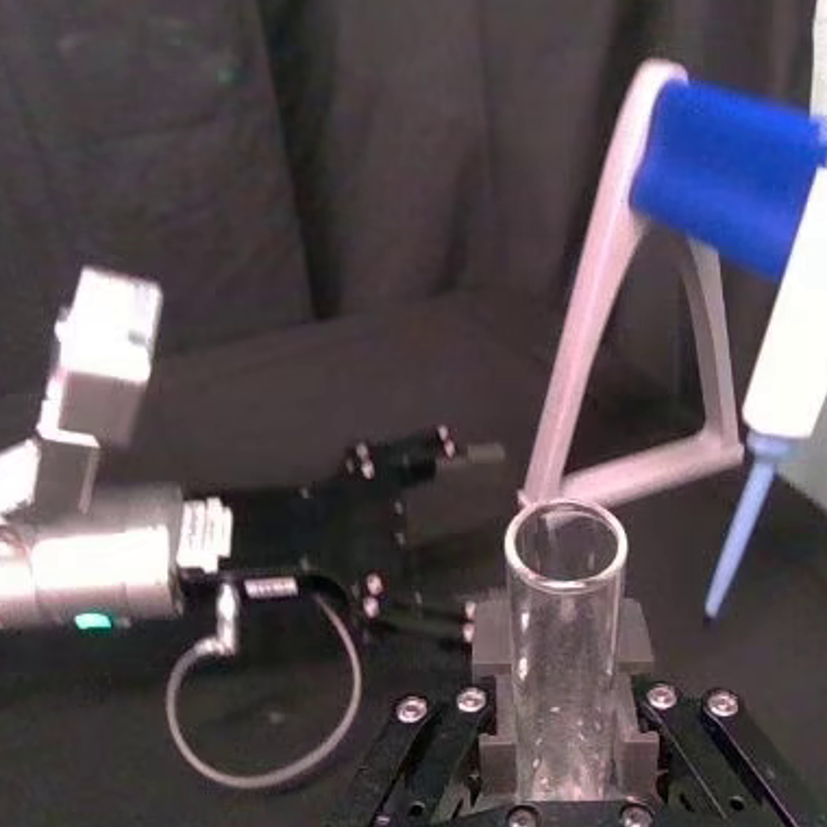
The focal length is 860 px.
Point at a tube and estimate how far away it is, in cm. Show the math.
Location: (564, 545)
Endpoints: (514, 650), (614, 650)
Size in pixels = 614 - 514 = 100 px
Real size ~ 1.6 cm
Distance = focal length * real size / size in pixels = 860 * 1.6 / 100 = 13.8 cm
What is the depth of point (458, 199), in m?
0.810
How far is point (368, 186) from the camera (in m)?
0.777
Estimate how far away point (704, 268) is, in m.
0.513
